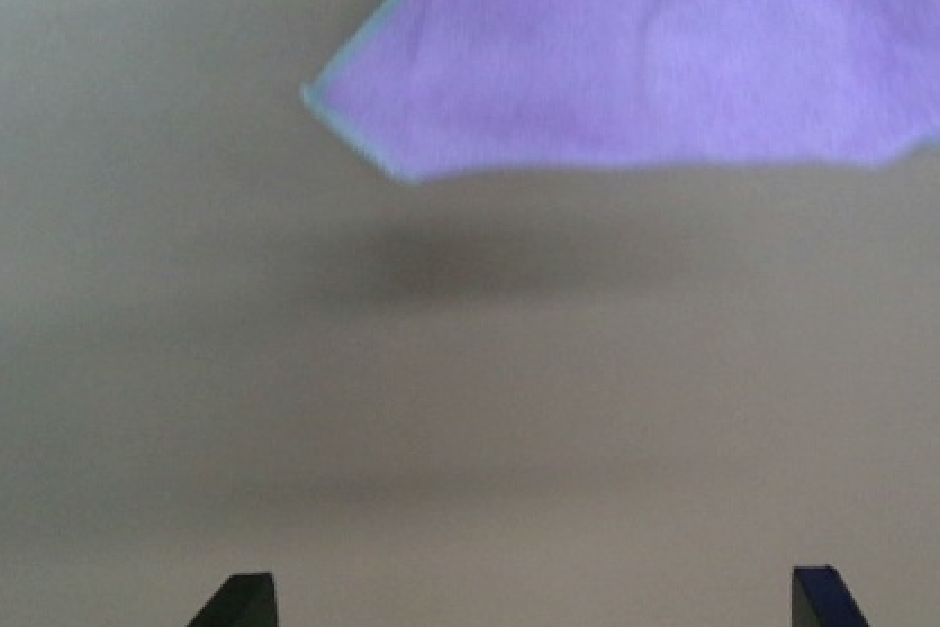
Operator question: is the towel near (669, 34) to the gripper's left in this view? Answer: no
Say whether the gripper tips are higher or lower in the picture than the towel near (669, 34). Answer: lower
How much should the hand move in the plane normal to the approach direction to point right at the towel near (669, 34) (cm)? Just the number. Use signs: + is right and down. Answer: [4.2, -12.8]
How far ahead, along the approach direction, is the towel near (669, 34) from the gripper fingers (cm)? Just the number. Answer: 19.5
